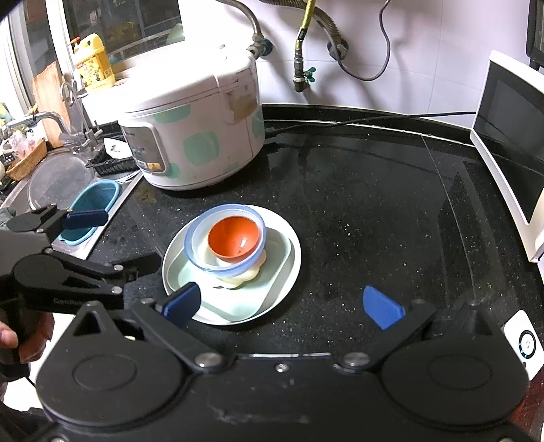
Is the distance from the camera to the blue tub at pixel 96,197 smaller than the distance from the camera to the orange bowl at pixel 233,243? no
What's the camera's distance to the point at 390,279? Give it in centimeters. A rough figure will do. ~31 centimeters
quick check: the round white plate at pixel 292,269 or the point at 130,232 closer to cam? the round white plate at pixel 292,269
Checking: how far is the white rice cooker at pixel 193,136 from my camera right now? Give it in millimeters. ~351 millimeters
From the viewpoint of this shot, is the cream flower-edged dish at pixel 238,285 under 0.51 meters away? yes
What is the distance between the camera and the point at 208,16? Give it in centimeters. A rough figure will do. ~44 centimeters
